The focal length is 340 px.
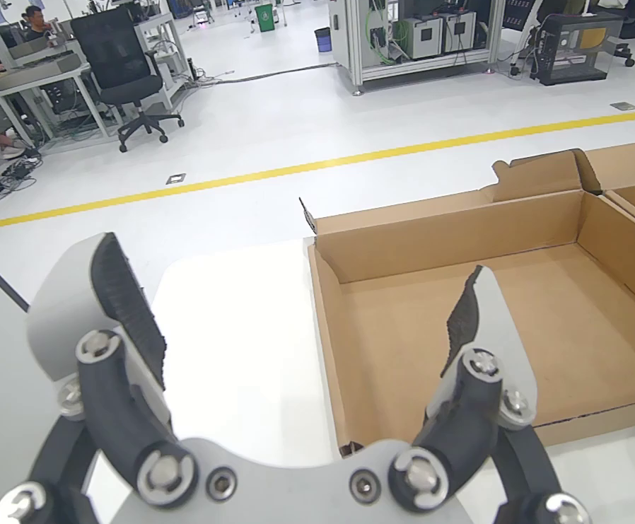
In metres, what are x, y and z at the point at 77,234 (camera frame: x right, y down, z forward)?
(-1.425, -0.161, 1.879)

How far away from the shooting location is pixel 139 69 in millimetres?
2649

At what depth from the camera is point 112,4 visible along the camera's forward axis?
2819 mm

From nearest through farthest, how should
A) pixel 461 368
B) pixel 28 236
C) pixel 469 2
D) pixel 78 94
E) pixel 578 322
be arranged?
pixel 461 368
pixel 578 322
pixel 28 236
pixel 469 2
pixel 78 94

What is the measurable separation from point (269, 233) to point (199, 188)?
72.4cm

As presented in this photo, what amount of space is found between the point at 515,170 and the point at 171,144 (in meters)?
2.719

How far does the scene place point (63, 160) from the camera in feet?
8.991

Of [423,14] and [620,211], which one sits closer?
[620,211]

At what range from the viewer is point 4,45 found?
2750mm

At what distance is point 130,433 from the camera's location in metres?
0.064

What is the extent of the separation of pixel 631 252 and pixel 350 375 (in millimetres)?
309

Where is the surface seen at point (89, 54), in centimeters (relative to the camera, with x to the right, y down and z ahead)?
(-183.4, -167.5, 245.9)

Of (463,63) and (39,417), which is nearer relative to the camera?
(39,417)

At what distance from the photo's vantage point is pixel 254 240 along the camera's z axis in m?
1.645

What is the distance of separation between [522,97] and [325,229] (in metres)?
2.719

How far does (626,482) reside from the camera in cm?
23.3

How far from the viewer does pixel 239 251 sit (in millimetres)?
486

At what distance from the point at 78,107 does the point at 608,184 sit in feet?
14.026

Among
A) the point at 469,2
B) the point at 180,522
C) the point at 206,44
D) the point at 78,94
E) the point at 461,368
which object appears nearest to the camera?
the point at 180,522

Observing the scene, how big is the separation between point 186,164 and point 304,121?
3.156 ft

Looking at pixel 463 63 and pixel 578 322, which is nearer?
pixel 578 322

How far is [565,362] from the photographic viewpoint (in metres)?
0.303

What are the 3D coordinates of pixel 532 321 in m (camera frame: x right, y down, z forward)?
(0.209, 0.058, 0.338)
